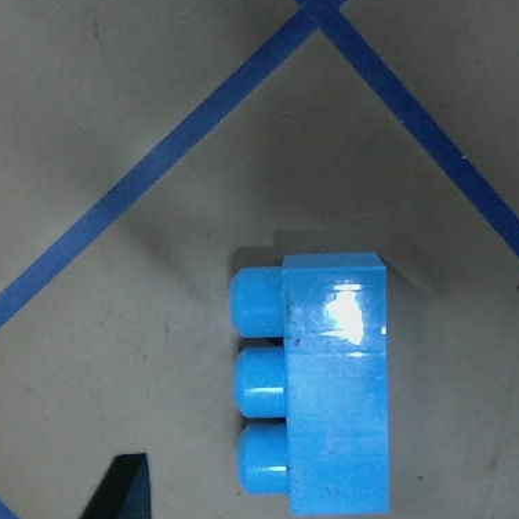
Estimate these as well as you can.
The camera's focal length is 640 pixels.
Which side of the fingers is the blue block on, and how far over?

The lateral move that lines the hand up with the blue block is 0.5 centimeters left.

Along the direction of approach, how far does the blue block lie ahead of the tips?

Counting only the direction the gripper points, the blue block is ahead of the jaw tips by 6.6 centimeters.

